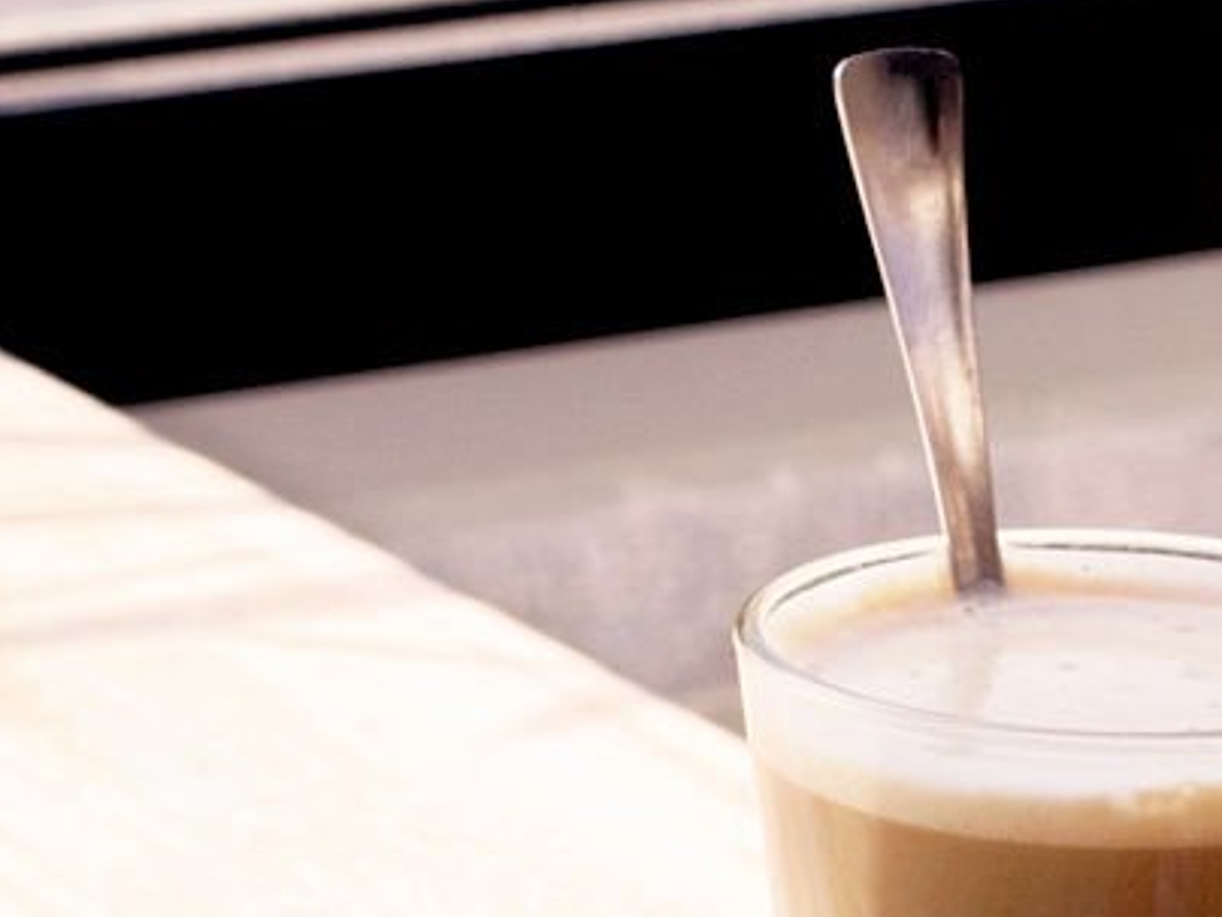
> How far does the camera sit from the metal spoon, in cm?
48.3 cm
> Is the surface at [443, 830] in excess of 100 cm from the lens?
No
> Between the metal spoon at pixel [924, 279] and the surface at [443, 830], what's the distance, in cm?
13.8 cm
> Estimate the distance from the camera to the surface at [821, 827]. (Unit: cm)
46.0 cm
